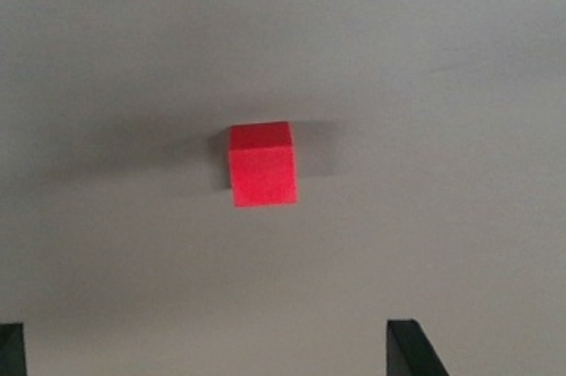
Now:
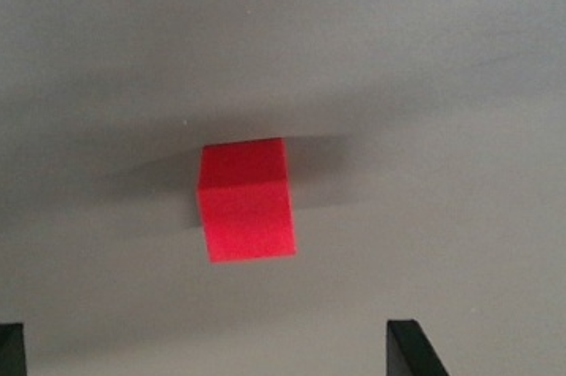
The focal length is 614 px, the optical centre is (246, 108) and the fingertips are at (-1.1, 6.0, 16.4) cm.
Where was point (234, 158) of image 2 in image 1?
[253, 131]
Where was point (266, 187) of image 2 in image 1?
[278, 149]
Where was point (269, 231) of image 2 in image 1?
[280, 182]
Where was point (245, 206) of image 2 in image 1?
[262, 162]
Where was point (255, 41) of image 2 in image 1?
[270, 49]
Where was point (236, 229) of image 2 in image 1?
[255, 179]
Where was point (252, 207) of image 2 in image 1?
[267, 164]
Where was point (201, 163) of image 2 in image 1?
[229, 135]
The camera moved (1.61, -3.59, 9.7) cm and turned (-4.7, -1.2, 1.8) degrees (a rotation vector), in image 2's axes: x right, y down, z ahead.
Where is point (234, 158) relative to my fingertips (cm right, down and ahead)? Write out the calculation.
Match in image 1: (253, 131)
Lens distortion: small
Without the rotation = (253, 131) rotated by (4.7, 1.2, -1.8) degrees = (266, 80)
Shift in y = 80 - 158 = -78 px
Pixels from centre = 80 - 108 = -28 px
Depth = (focal length × move down - pixels from centre × move ahead) / shift = (614 × (-3.59) - (-28) × 9.7) / (-78) = (-2204.26 - (-271.6)) / (-78) = -1932.66 / (-78) = 24.8 cm
Right of the camera = (x - centre x) × depth / focal length = (234 - 246) × 24.8 / 614 = -0.5 cm
Down from the camera = (y - centre y) × depth / focal length = (158 - 108) × 24.8 / 614 = 2.0 cm
Offset = (right, down, depth) - fingertips = (-0.5, 2.0, 24.8) - (-1.1, 6.0, 16.4) = (0.6, -4.0, 8.4) cm
Between the fingers? no
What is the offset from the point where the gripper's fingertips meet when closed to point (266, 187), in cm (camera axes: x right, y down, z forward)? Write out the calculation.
Match in image 1: (278, 149)
Lens distortion: small
Without the rotation = (278, 149) rotated by (4.7, 1.2, -1.8) degrees = (291, 97)
Shift in y = 97 - 187 = -90 px
Pixels from centre = 97 - 108 = -11 px
Depth = (focal length × move down - pixels from centre × move ahead) / shift = (614 × (-3.59) - (-11) × 9.7) / (-90) = (-2204.26 - (-106.7)) / (-90) = -2097.56 / (-90) = 23.3 cm
Right of the camera = (x - centre x) × depth / focal length = (266 - 246) × 23.3 / 614 = 0.8 cm
Down from the camera = (y - centre y) × depth / focal length = (187 - 108) × 23.3 / 614 = 3.0 cm
Offset = (right, down, depth) - fingertips = (0.8, 3.0, 23.3) - (-1.1, 6.0, 16.4) = (1.9, -3.0, 6.9) cm
Between the fingers? no
